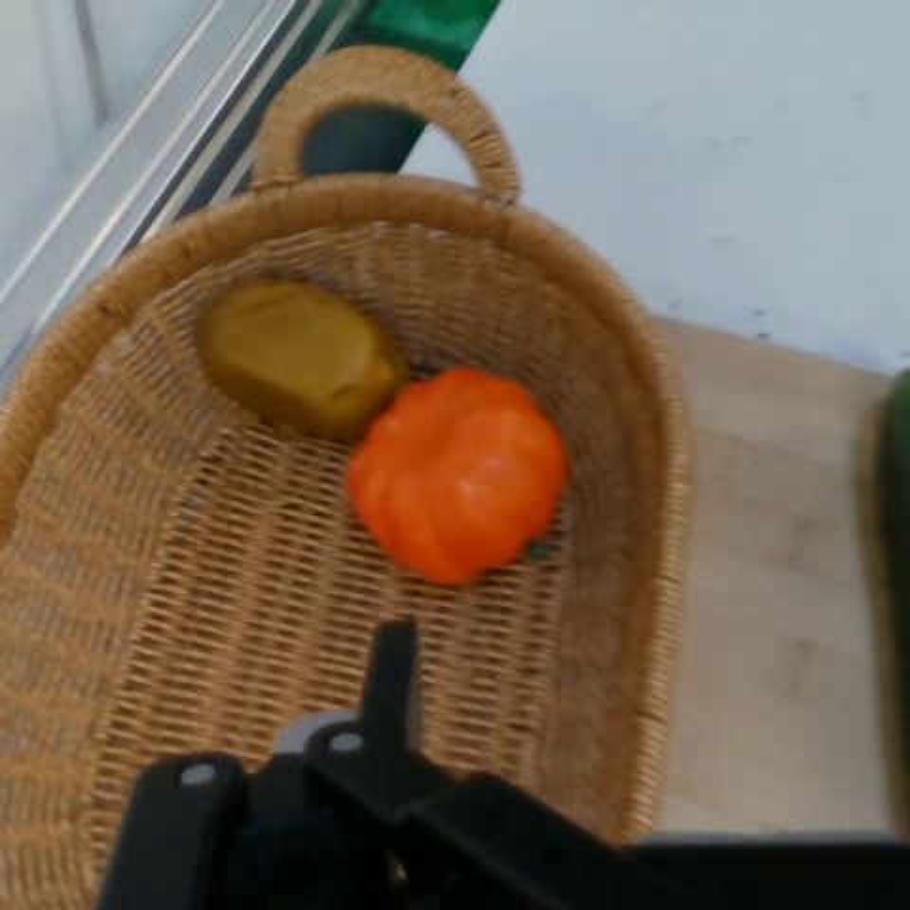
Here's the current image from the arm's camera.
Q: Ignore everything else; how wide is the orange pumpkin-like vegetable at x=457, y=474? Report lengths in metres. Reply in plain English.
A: The physical width of the orange pumpkin-like vegetable at x=457, y=474 comes out to 0.077 m.
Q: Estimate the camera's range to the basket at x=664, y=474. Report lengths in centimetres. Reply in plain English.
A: The camera sees the basket at x=664, y=474 at a depth of 38.5 cm.
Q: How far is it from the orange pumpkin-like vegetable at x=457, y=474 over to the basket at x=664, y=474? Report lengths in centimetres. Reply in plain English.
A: Going straight from the orange pumpkin-like vegetable at x=457, y=474 to the basket at x=664, y=474 covers 7.1 cm.
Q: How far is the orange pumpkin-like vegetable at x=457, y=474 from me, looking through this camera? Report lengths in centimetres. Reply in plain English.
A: From the viewpoint of this photo, the orange pumpkin-like vegetable at x=457, y=474 is 39.9 cm away.
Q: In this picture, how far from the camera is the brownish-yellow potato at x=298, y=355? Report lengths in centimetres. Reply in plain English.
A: The range from the camera to the brownish-yellow potato at x=298, y=355 is 43.9 cm.
